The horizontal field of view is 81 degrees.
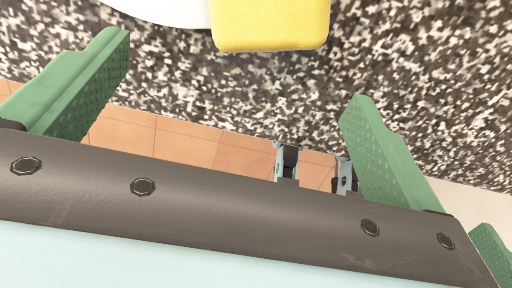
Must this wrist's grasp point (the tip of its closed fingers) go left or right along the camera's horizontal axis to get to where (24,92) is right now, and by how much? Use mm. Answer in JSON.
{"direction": "left", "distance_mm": 61}

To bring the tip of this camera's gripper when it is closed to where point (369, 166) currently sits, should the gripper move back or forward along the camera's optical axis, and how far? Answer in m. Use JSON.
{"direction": "back", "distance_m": 0.022}

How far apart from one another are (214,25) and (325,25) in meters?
0.077

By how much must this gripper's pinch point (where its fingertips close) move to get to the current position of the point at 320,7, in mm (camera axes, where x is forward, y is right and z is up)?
(46, 47, 58)

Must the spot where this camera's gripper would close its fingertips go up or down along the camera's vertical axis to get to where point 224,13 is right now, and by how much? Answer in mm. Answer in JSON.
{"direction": "up", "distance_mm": 57}

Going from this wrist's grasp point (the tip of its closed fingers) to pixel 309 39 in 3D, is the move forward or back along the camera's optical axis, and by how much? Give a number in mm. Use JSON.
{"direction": "forward", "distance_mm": 59}

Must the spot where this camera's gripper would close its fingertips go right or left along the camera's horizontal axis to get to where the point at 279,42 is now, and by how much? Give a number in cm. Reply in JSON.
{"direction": "right", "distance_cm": 2.2}

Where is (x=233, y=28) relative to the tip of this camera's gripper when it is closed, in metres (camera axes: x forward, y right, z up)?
(0.058, -0.010, 0.049)

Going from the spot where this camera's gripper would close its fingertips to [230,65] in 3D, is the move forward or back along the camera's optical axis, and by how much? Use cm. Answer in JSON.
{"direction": "forward", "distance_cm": 12.7}

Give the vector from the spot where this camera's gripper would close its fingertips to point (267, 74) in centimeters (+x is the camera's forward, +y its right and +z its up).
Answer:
(13.3, 1.6, 3.4)

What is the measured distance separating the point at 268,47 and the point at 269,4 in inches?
1.12

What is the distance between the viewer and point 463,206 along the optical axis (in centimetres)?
127.6

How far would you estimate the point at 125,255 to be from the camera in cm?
4.7

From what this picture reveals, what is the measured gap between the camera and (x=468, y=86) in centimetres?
29.1

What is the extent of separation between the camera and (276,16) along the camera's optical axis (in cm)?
20.1

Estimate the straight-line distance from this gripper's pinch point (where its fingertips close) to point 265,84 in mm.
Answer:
143

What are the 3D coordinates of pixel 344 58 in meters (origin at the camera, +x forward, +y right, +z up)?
(0.272, 0.081, 0.078)

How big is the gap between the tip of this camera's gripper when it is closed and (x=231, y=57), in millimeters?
132

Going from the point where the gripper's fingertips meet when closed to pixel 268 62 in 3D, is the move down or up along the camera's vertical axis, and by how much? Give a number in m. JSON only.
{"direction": "up", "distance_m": 0.044}

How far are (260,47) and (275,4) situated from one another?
0.099 ft
